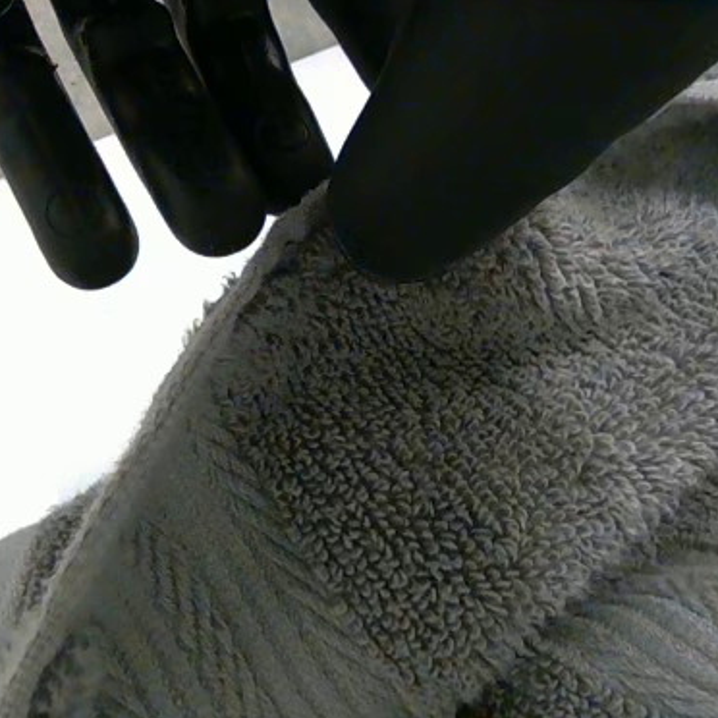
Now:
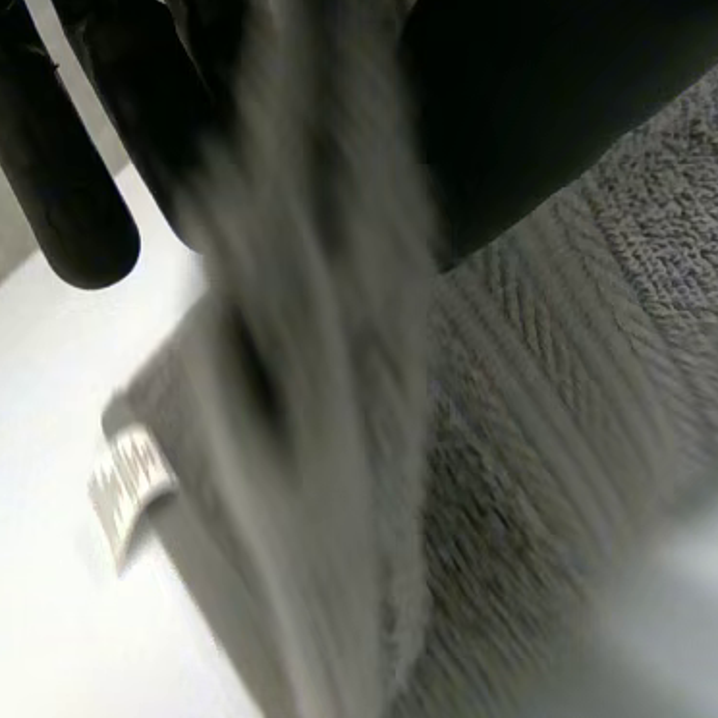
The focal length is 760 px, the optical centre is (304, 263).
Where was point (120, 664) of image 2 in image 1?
out of view
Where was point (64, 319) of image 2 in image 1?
out of view
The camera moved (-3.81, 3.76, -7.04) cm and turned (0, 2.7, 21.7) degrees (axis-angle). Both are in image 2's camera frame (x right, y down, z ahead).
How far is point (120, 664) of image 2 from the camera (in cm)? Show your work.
Same point in image 1: out of view, so can't triangulate
Depth by eye ≈ 26.1 cm
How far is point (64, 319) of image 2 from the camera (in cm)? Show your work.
Same point in image 1: out of view, so can't triangulate
Depth by eye ≈ 52.0 cm
